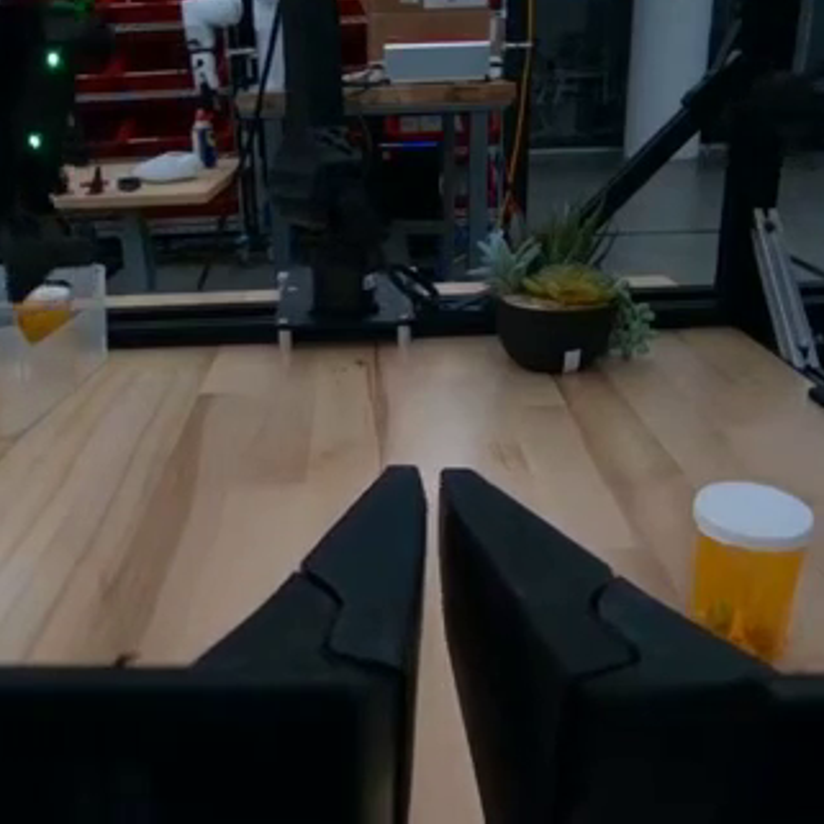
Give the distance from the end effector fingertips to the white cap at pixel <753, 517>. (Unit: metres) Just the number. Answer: 0.274
